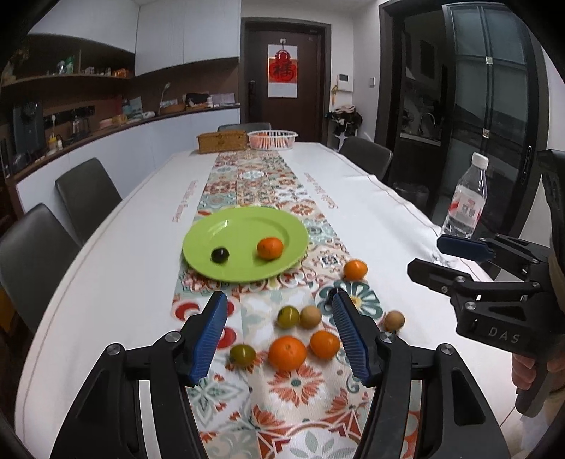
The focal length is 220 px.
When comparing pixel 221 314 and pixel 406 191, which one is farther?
pixel 406 191

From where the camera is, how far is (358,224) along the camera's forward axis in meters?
0.449

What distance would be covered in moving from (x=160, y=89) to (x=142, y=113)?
312 mm

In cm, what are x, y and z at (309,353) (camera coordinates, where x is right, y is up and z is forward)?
(3.4, -12.8, 21.9)

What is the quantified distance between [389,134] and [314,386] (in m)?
2.155

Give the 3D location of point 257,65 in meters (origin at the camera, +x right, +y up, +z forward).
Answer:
(-0.244, 1.903, 1.798)

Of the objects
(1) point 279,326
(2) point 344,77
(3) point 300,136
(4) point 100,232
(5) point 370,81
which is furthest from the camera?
(3) point 300,136

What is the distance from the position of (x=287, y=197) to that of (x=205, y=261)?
299 mm

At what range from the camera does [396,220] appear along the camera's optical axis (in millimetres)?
472

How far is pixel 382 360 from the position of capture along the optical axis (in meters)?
0.066

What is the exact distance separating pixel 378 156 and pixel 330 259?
0.598 metres

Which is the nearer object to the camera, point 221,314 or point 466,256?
point 221,314

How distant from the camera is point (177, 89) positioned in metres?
1.627

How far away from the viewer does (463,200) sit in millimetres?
253

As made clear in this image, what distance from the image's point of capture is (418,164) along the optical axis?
6.431ft

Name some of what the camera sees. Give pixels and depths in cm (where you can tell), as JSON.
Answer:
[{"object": "clear water bottle", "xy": [465, 201]}, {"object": "dark round fruit", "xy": [219, 255], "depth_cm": 32.4}, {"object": "green plate", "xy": [247, 226], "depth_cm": 42.2}, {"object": "wicker box", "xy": [221, 140], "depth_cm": 98.9}]

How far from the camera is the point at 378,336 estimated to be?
75mm

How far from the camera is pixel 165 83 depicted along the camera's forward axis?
155.0 cm
